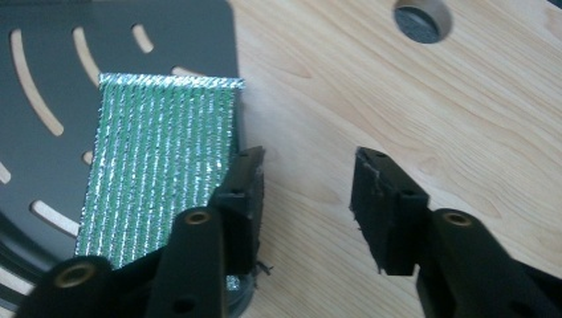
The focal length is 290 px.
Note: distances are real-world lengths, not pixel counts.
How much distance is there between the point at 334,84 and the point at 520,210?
0.16 m

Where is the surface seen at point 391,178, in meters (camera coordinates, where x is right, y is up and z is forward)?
(0.031, -0.006, 0.081)

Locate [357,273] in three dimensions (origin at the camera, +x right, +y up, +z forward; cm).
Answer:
(4.8, -7.2, 18.0)

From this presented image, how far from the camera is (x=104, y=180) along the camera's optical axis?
0.535 feet

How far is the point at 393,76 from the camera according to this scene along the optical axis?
0.22 meters

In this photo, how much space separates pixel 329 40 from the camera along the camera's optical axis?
21.9 centimetres

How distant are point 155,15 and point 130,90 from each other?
7.5cm

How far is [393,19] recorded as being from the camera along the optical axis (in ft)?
0.75

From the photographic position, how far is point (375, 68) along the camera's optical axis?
21.7cm

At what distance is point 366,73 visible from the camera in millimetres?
215

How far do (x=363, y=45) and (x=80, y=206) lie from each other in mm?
224

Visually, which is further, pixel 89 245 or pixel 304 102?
pixel 304 102

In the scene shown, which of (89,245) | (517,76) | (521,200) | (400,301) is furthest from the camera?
(517,76)

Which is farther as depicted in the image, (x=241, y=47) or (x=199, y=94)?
(x=241, y=47)

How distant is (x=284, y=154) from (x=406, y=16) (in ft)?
0.54

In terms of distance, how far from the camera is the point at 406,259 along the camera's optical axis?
0.08m

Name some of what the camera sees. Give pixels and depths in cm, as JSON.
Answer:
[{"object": "tray", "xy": [66, 65], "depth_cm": 19.7}, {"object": "packet", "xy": [159, 164], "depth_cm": 16.5}]

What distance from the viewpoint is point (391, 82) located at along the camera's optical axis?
8.45 inches
